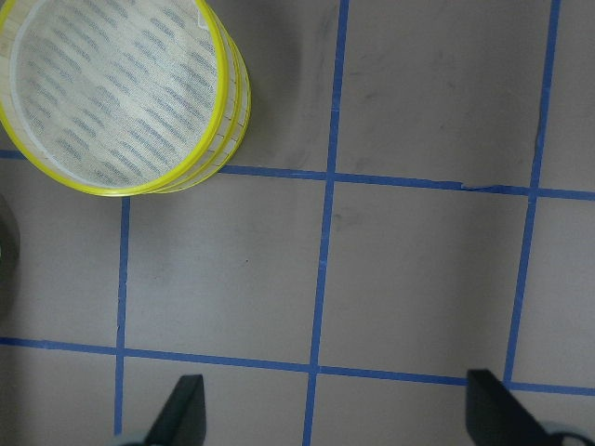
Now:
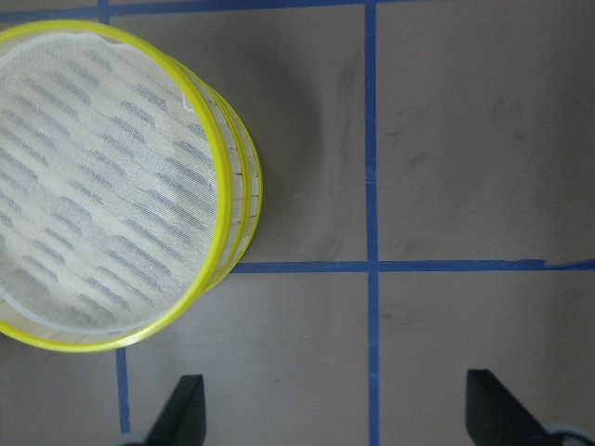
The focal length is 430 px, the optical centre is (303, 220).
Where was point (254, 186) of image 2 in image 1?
[244, 101]
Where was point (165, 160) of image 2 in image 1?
[180, 65]
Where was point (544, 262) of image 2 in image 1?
[461, 184]
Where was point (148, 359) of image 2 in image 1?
[147, 236]
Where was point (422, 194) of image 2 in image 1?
[373, 123]
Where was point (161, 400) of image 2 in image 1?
[154, 270]
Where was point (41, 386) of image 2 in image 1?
[58, 251]
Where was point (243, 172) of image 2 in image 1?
[237, 82]
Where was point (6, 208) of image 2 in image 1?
[55, 91]
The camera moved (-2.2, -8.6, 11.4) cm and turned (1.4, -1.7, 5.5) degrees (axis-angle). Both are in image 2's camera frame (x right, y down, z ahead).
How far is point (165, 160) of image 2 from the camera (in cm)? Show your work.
In image 1: (180, 65)
Lens distortion: small
With the camera's turn undone = (180, 65) rotated by (-1.4, 1.7, -5.5) degrees = (181, 90)
Shift in y = 90 - 160 = -70 px
Pixels from centre = 90 - 220 = -130 px
Depth = (focal length * move down - pixels from centre * move ahead) / shift = (430 * (-8.6) - (-130) * 11.4) / (-70) = (-3698 - (-1482)) / (-70) = -2216 / (-70) = 31.7 cm
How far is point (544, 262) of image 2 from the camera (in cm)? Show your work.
In image 1: (461, 184)
Lens distortion: small
With the camera's turn undone = (461, 184) rotated by (-1.4, 1.7, -5.5) degrees = (472, 178)
Shift in y = 178 - 262 = -84 px
Pixels from centre = 178 - 220 = -42 px
Depth = (focal length * move down - pixels from centre * move ahead) / shift = (430 * (-8.6) - (-42) * 11.4) / (-84) = (-3698 - (-478.8)) / (-84) = -3219.2 / (-84) = 38.3 cm
